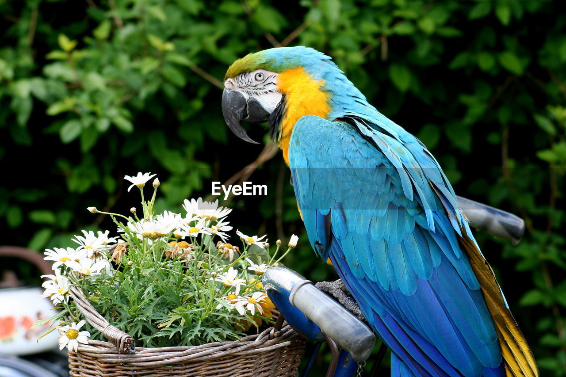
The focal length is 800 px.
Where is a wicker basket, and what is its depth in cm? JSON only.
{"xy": [184, 359], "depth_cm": 99.2}
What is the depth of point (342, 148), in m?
1.241
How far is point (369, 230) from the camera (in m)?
1.213
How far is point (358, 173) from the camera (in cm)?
123.3
